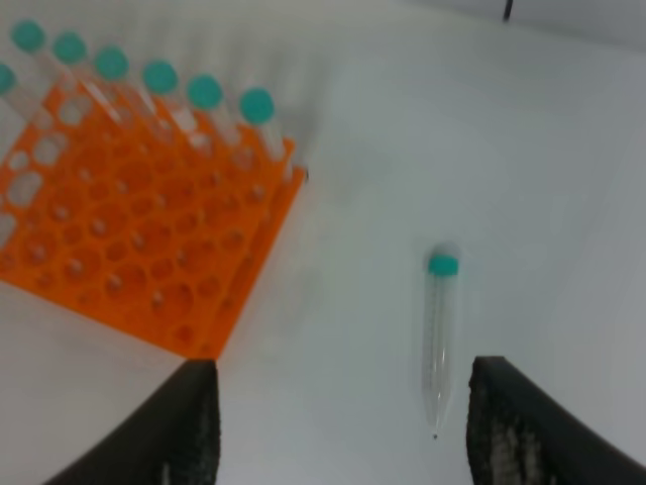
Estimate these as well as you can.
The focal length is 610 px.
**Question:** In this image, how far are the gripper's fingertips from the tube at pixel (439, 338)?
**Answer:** 0.302 m away.

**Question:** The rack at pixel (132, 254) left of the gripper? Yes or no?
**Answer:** yes

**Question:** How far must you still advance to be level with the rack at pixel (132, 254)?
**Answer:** Around 0.277 m to go.

